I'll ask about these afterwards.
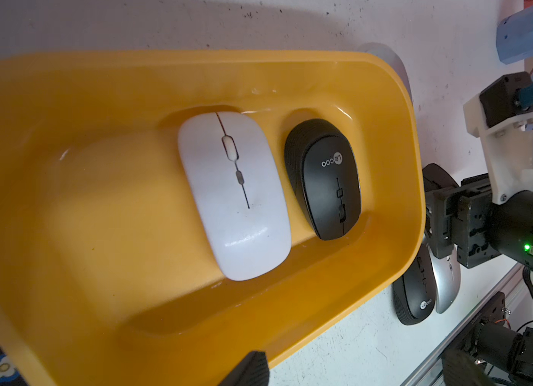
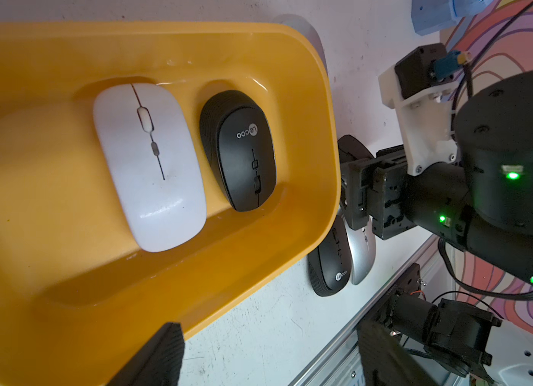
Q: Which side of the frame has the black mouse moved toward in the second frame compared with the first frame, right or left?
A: Left.
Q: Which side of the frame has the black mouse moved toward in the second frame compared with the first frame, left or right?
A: Left.
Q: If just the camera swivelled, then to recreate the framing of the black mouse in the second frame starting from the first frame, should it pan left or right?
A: Right.
